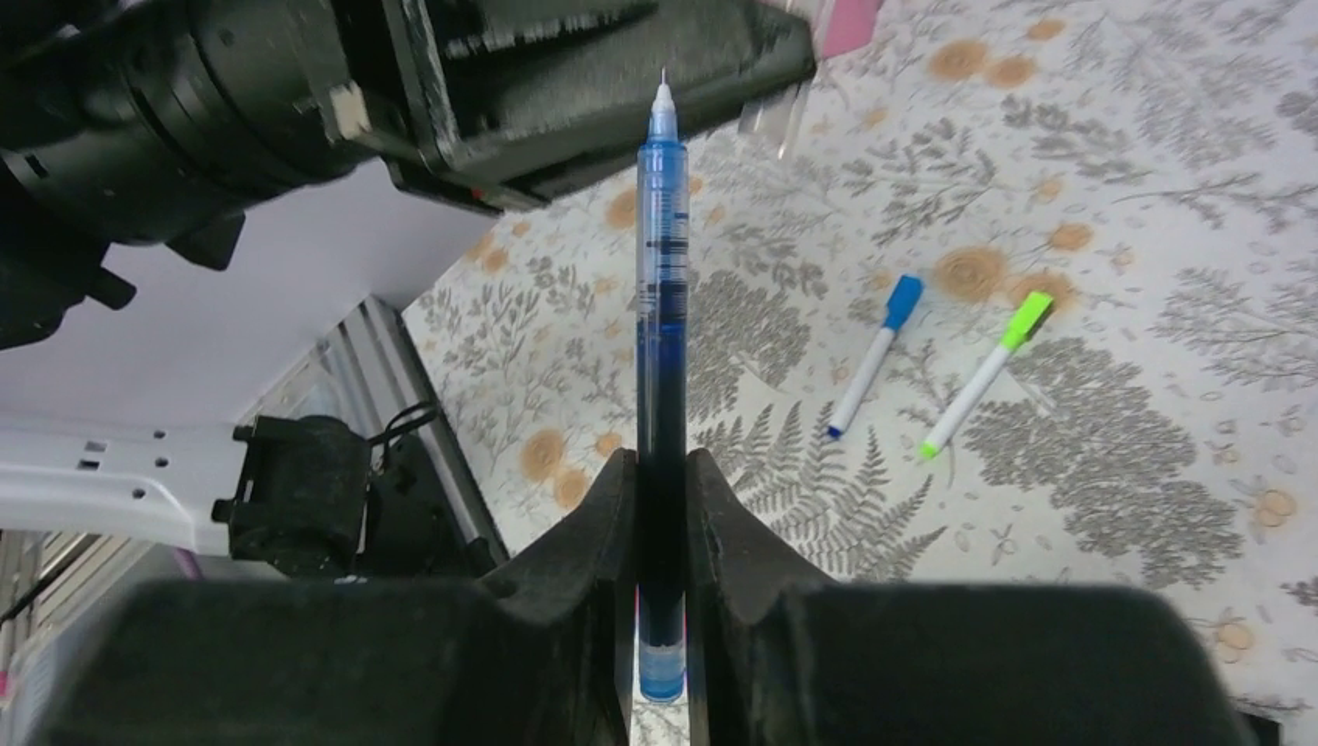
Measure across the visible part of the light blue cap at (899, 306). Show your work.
Actual size ≈ 3.4 cm
Opposite edges: (889, 329), (914, 277)
Size in pixels = √((914 − 889)² + (329 − 277)²) = 58 px
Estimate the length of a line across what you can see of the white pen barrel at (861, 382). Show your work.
Actual size ≈ 7.1 cm
Opposite edges: (833, 434), (890, 329)
Size in pixels = √((890 − 833)² + (434 − 329)²) = 119 px
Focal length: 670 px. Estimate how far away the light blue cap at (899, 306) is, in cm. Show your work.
Distance from the camera = focal length × actual size / size in pixels = 670 × 3.4 / 58 = 39.3 cm
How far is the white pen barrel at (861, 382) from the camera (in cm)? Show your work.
Distance from the camera = focal length × actual size / size in pixels = 670 × 7.1 / 119 = 40.0 cm
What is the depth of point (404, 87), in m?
0.15
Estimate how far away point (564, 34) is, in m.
0.15
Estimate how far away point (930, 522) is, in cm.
34.1
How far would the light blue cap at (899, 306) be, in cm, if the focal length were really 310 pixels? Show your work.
Distance from the camera = focal length × actual size / size in pixels = 310 × 3.4 / 58 = 18.2 cm
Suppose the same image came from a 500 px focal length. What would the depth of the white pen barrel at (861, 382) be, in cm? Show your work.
Distance from the camera = focal length × actual size / size in pixels = 500 × 7.1 / 119 = 29.8 cm
